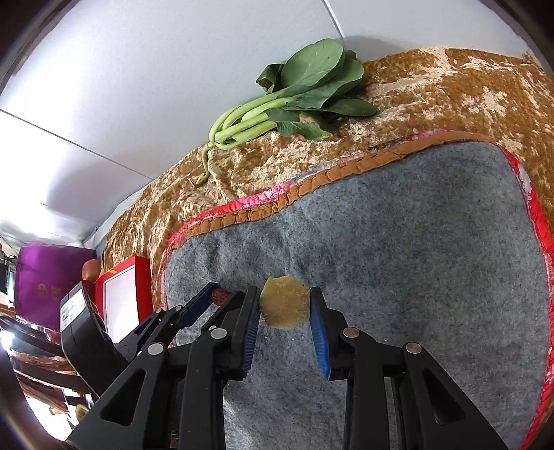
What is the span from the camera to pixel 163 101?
0.19 m

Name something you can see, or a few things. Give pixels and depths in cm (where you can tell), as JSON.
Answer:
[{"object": "date", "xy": [219, 297]}, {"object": "mat", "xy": [416, 260], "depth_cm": 12.3}]

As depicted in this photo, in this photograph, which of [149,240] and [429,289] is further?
[149,240]

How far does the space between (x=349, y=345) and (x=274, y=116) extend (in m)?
0.19

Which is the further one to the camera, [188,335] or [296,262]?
[188,335]

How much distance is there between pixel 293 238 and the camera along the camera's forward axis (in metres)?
0.17

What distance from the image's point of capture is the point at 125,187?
35.8 centimetres

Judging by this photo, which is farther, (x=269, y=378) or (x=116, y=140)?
(x=116, y=140)

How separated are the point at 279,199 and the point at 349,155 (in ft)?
0.23

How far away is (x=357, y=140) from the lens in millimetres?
167

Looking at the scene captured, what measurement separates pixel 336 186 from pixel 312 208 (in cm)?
2.5

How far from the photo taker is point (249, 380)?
0.17 metres

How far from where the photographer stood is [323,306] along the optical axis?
0.327 feet

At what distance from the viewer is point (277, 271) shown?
0.18 m

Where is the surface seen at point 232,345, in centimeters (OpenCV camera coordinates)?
(-2.0, 4.3, 7.5)

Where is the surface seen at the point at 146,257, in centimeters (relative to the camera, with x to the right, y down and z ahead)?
(-22.6, 3.3, 30.0)

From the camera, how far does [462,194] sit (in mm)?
105

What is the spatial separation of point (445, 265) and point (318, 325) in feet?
0.32
